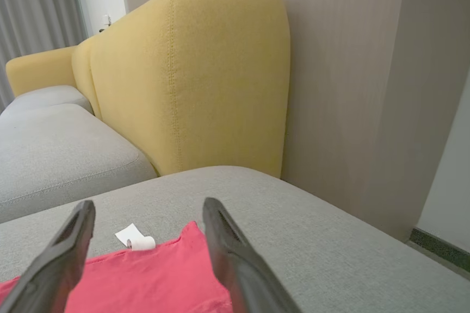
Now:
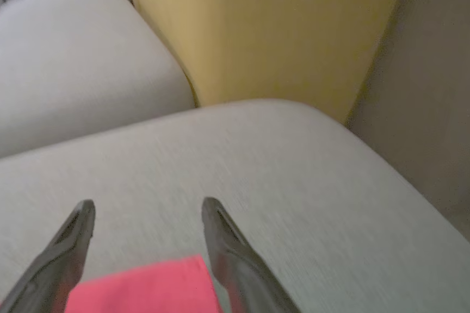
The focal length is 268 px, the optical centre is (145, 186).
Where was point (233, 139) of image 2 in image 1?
[195, 185]
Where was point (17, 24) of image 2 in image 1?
[2, 133]
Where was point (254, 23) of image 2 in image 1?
[196, 116]
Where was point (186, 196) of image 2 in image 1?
[168, 220]
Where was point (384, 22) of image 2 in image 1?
[284, 112]
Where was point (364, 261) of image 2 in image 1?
[305, 239]
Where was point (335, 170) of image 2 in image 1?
[272, 194]
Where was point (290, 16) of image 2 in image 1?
[219, 111]
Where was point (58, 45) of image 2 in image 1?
[42, 144]
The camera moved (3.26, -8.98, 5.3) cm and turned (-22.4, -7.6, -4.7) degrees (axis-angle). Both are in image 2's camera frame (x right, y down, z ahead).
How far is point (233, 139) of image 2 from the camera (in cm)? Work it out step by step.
In image 1: (195, 185)
Lens distortion: small
Corrected for the turn = (195, 185) rotated by (22.4, 7.6, 4.7) degrees = (244, 79)
Shift in y = 79 - 139 = -60 px
Pixels from centre = 79 - 186 = -107 px
Depth = (focal length × move down - pixels from centre × move ahead) / shift = (268 × (-8.98) - (-107) × 5.3) / (-60) = (-2406.64 - (-567.1)) / (-60) = -1839.54 / (-60) = 30.7 cm
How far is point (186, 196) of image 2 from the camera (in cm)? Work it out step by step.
In image 1: (168, 220)
Lens distortion: small
Corrected for the turn = (168, 220) rotated by (22.4, 7.6, 4.7) degrees = (207, 116)
Shift in y = 116 - 196 = -80 px
Pixels from centre = 116 - 186 = -70 px
Depth = (focal length × move down - pixels from centre × move ahead) / shift = (268 × (-8.98) - (-70) × 5.3) / (-80) = (-2406.64 - (-371)) / (-80) = -2035.64 / (-80) = 25.4 cm
